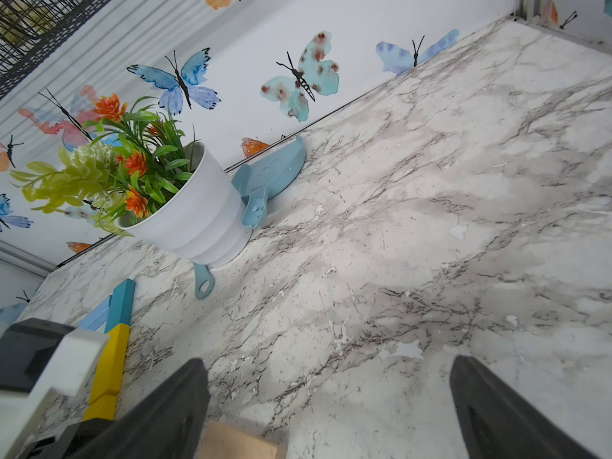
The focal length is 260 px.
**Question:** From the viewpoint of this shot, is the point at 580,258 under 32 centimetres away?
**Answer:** yes

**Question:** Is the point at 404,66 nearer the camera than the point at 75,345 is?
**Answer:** no

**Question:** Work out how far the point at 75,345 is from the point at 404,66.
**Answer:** That's roughly 54.6 centimetres.

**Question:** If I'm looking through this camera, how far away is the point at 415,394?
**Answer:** 17.4 centimetres.

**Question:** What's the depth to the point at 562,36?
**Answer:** I'd say 29.0 centimetres.

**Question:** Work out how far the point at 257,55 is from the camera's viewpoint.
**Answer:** That's 44.3 centimetres.

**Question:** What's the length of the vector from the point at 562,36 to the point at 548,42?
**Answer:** Looks like 1.5 centimetres.

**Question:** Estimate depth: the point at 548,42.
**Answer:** I'd say 29.6 centimetres.

